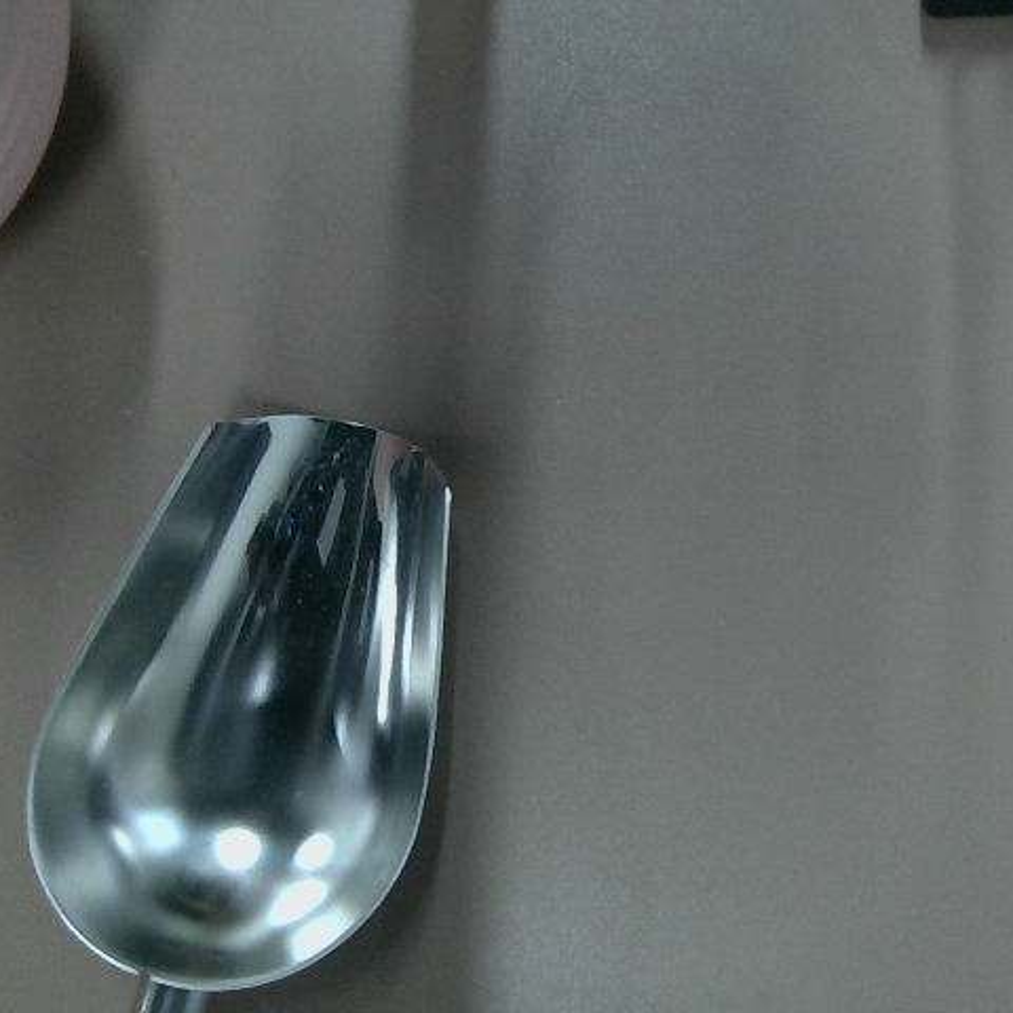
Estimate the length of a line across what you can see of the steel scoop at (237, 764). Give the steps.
Real size ~ 14.7 cm
Opposite edges: (132, 969), (404, 442)
Apparent size = sqrt((404 - 132)**2 + (969 - 442)**2) = 593 px
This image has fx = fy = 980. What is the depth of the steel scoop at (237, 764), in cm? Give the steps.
Depth = focal length * real size / apparent size = 980 * 14.7 / 593 = 24.3 cm
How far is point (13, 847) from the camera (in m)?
0.279
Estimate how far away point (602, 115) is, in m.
0.287
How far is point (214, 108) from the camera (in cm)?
28.6
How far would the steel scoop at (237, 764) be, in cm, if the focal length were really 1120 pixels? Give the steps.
Depth = focal length * real size / apparent size = 1120 * 14.7 / 593 = 27.8 cm
